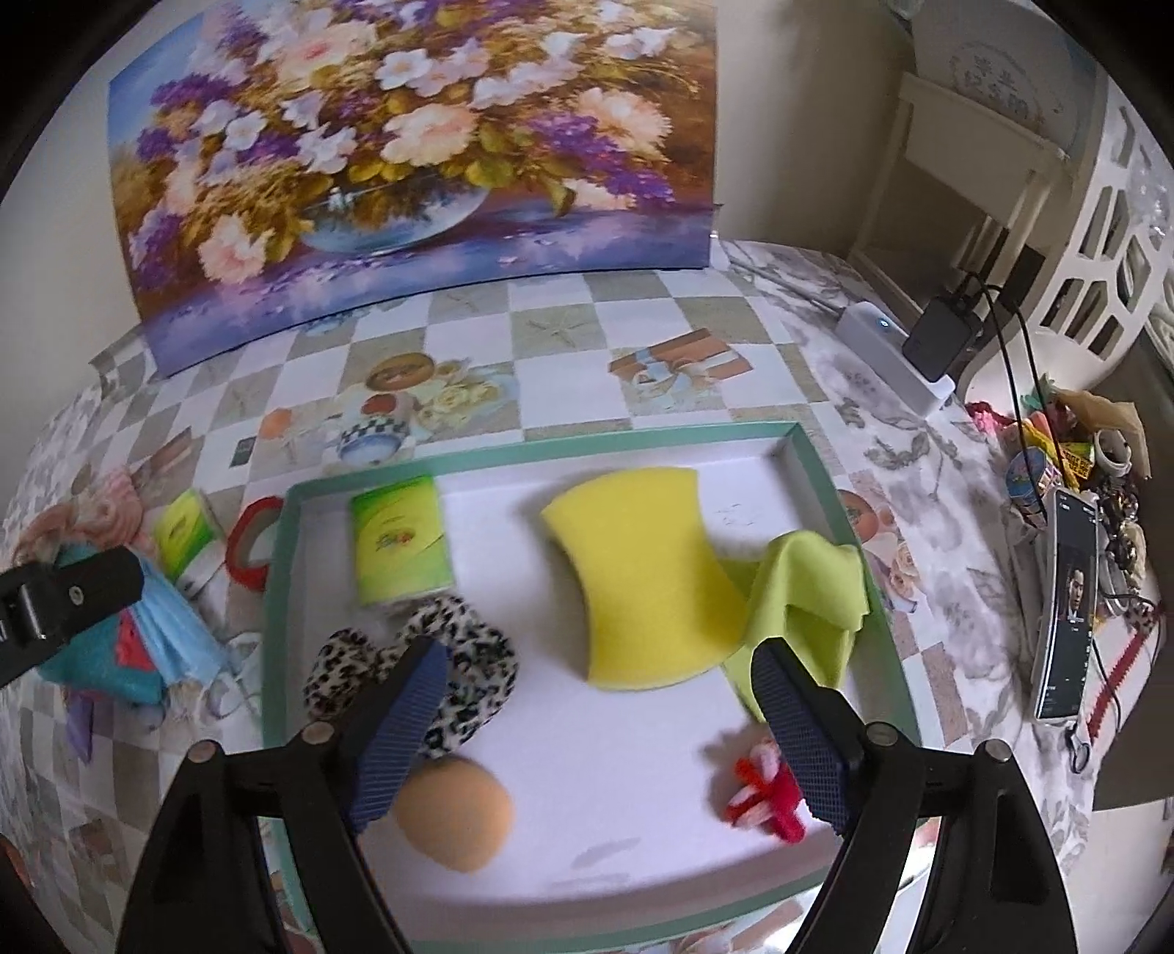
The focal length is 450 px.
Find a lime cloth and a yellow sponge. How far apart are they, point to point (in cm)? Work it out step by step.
Lime cloth: at (808, 597), depth ≈ 17.1 cm
Yellow sponge: at (666, 614), depth ≈ 18.0 cm
Gap in the image plane ≈ 6.0 cm
Depth gap = 18.0 - 17.1 = 0.9 cm
Total distance = sqrt(gap in the image plane^2 + depth gap^2) = sqrt(6.0^2 + 0.9^2) = 6.1 cm
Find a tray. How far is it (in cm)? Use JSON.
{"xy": [621, 853], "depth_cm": 15.6}
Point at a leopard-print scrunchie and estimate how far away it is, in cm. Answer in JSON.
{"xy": [483, 664], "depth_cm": 17.5}
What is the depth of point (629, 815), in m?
0.164
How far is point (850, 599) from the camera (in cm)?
17.0
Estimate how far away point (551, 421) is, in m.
0.270
